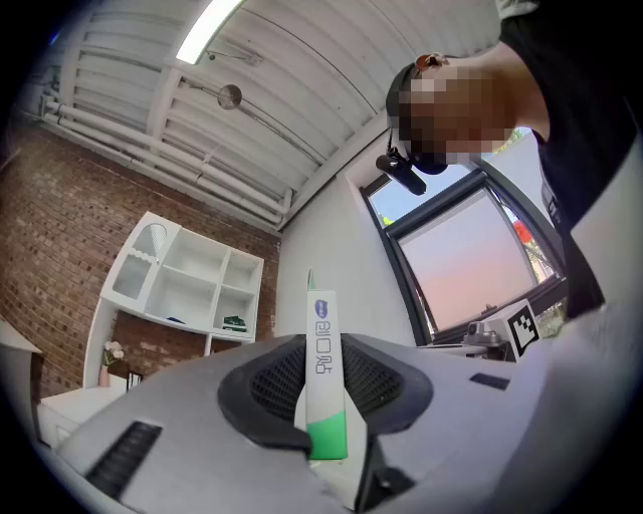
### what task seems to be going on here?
Gripping a slim white and green package

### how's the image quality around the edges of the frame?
The corners are dark and the wide lens bends and blurs things near the edges.

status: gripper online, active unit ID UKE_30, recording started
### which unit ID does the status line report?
The active unit ID is UKE_30.

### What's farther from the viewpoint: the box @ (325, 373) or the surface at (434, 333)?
The surface at (434, 333) is more distant.

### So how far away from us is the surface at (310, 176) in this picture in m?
1.80 meters.

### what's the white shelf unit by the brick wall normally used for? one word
Storage

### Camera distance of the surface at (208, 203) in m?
Roughly 1.50 meters from the viewpoint.

